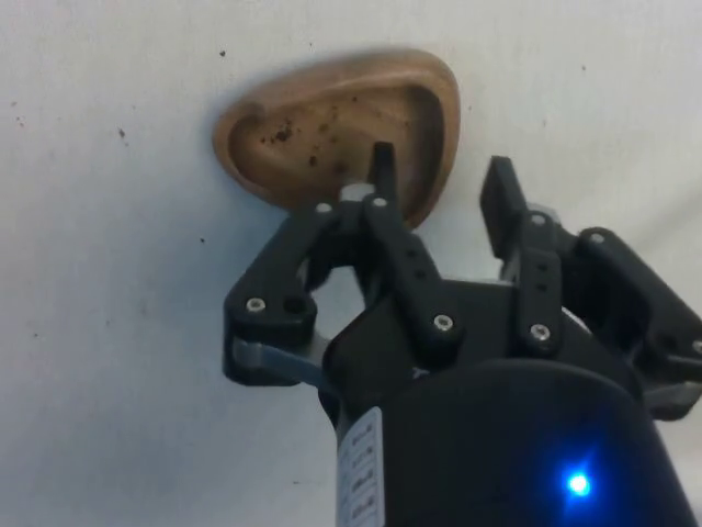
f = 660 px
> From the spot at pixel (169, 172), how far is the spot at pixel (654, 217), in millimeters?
234
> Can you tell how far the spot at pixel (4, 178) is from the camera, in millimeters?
264
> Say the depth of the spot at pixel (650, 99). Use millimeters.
296
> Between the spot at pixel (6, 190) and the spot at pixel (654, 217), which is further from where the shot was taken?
spot at pixel (654, 217)
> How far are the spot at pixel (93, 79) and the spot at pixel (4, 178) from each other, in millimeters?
56
